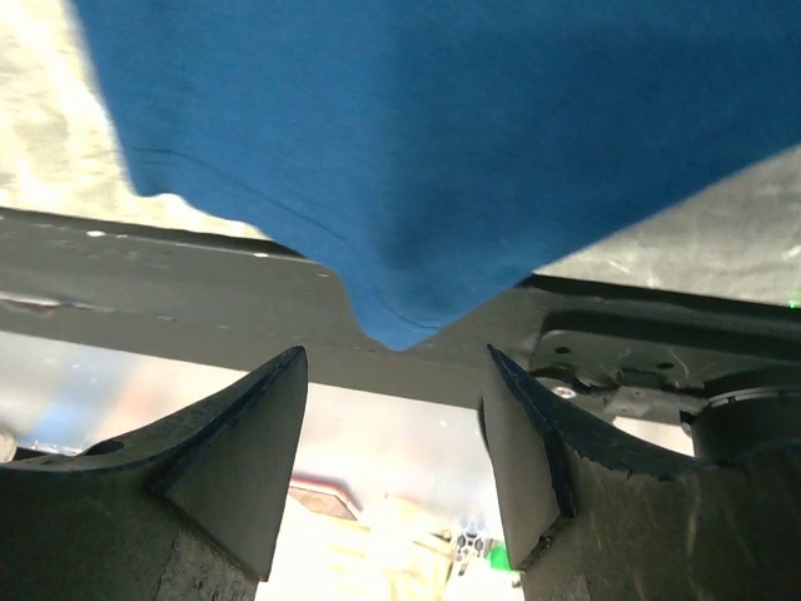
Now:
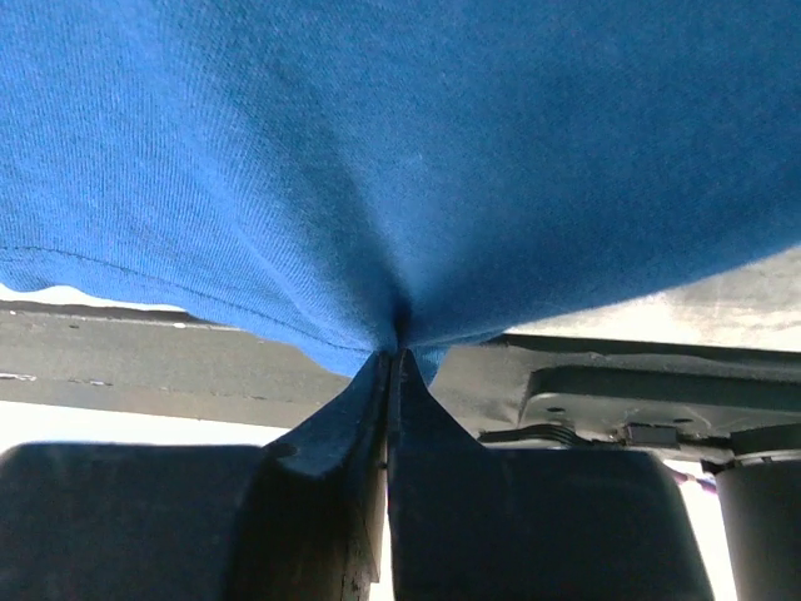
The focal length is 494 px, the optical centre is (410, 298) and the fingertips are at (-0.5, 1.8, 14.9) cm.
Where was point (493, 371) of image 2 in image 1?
[515, 312]
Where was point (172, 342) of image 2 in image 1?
[247, 273]
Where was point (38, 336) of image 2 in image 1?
[129, 263]
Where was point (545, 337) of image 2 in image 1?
[559, 278]
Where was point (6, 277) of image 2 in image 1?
[131, 179]
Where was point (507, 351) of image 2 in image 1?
[527, 292]
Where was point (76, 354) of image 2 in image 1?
[156, 285]
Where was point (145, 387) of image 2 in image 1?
[204, 324]
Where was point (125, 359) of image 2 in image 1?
[198, 292]
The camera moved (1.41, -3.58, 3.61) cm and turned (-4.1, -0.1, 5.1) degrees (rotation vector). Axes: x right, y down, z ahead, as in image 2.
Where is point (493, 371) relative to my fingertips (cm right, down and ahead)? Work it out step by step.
Same point in image 1: (515, 312)
Lens distortion: small
Without the rotation = (515, 312) rotated by (4.1, 0.1, -5.1) degrees = (515, 267)
Shift in y = 267 - 371 = -104 px
Pixels from centre = 267 - 298 = -31 px
Depth = (focal length · move down - pixels from centre · move ahead) / shift = (494 · (-3.58) - (-31) · 3.61) / (-104) = (-1768.52 - (-111.91)) / (-104) = -1656.61 / (-104) = 15.9 cm
Right of the camera = (x - centre x) · depth / focal length = (493 - 410) · 15.9 / 494 = 2.7 cm
Down from the camera = (y - centre y) · depth / focal length = (371 - 298) · 15.9 / 494 = 2.3 cm
Offset = (right, down, depth) - fingertips = (2.7, 2.3, 15.9) - (-0.5, 1.8, 14.9) = (3.2, 0.5, 1.0) cm
Between the fingers? maybe
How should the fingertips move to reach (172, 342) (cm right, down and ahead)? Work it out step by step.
Same point in image 1: (247, 273)
Lens distortion: small
Without the rotation = (247, 273) rotated by (4.1, 0.1, -5.1) degrees = (244, 252)
Shift in y = 252 - 342 = -90 px
Pixels from centre = 252 - 298 = -46 px
Depth = (focal length · move down - pixels from centre · move ahead) / shift = (494 · (-3.58) - (-46) · 3.61) / (-90) = (-1768.52 - (-166.06)) / (-90) = -1602.46 / (-90) = 17.8 cm
Right of the camera = (x - centre x) · depth / focal length = (172 - 410) · 17.8 / 494 = -8.6 cm
Down from the camera = (y - centre y) · depth / focal length = (342 - 298) · 17.8 / 494 = 1.6 cm
Offset = (right, down, depth) - fingertips = (-8.6, 1.6, 17.8) - (-0.5, 1.8, 14.9) = (-8.1, -0.2, 2.9) cm
Between the fingers? no
